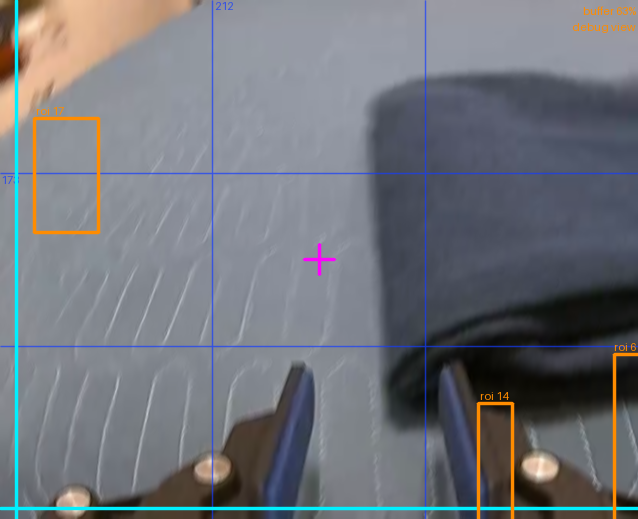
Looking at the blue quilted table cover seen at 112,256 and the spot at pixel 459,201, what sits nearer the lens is the spot at pixel 459,201.
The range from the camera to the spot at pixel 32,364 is 8 inches.
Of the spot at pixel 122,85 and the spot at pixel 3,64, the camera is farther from the spot at pixel 3,64.
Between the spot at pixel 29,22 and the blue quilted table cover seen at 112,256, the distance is 64 inches.
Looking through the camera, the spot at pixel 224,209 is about 11 inches away.
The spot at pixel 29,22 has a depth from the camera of 51 inches.
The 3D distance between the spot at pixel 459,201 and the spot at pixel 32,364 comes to 8 inches.
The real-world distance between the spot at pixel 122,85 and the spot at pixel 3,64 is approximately 44 inches.
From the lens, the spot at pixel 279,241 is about 9 inches away.
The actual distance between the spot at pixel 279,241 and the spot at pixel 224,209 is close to 2 inches.
